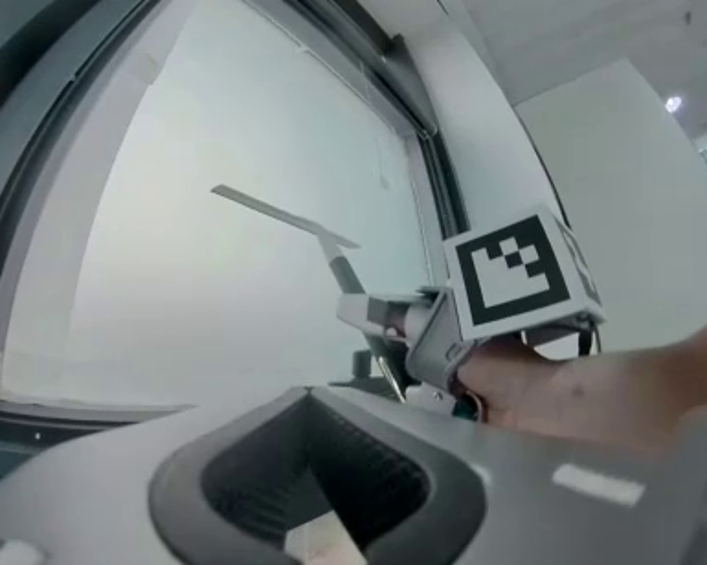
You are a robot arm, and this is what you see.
closer to camera (the point at [109, 116] vs the point at [76, 279]): The point at [76, 279].
Distance (the point at [109, 116], the point at [160, 160]): 0.069 m.
nearest pick (the point at [445, 364], the point at [160, 160]): The point at [445, 364].
depth at the point at [482, 287]: 0.144 m.
lens-to-point at [489, 369] distance: 0.155 m.
true distance the point at [489, 369] to the point at [524, 112]: 0.871 m.
Euclidean the point at [76, 279]–the point at [445, 364]: 0.264 m.
